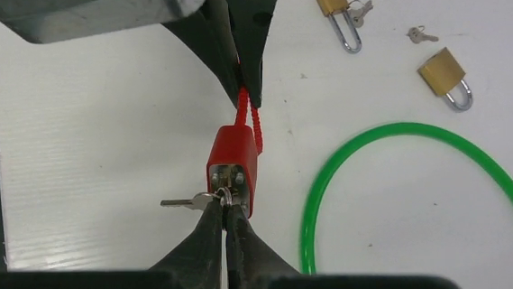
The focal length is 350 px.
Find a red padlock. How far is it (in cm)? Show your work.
Location: (231, 165)
Opposite edges: (206, 169), (256, 171)
Size in pixels = sqrt((256 - 206)^2 + (171 - 169)^2) = 50 px
Real size ≈ 2.2 cm
Distance from the camera = focal length * real size / size in pixels = 350 * 2.2 / 50 = 15.4 cm
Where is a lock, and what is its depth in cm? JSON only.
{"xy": [442, 72], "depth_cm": 38.5}
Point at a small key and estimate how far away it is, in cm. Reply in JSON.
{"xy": [199, 201], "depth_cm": 15.2}
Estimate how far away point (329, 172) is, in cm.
32.0
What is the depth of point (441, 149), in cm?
37.8
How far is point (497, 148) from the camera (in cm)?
40.6
